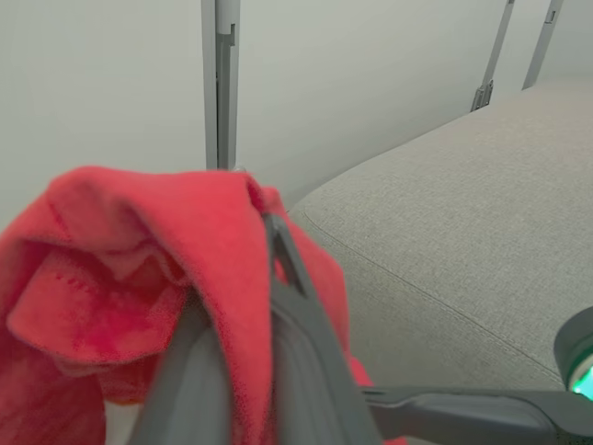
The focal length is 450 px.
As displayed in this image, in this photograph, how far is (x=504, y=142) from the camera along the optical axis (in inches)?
27.18

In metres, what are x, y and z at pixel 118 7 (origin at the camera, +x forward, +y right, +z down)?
(0.534, -0.224, -0.271)

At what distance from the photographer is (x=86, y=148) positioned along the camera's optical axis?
58.8 cm

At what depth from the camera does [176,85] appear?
65.2 centimetres

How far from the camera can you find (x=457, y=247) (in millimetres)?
479

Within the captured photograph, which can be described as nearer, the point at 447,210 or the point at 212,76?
the point at 447,210

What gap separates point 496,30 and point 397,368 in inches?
49.06

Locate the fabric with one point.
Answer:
(40, 359)

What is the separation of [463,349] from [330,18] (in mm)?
646

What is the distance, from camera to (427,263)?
47.0 cm

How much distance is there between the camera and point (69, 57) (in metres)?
0.516

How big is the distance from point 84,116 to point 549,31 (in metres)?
1.338

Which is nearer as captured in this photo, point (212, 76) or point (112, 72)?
point (112, 72)

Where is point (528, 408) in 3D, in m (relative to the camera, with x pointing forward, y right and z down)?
(0.121, 0.059, 0.048)

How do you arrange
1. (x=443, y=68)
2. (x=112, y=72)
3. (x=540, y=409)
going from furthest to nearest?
(x=443, y=68) > (x=112, y=72) > (x=540, y=409)

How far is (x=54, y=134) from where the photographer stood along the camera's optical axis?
1.793ft

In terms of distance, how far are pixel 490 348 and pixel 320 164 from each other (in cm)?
67.6

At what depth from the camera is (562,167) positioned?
624 millimetres
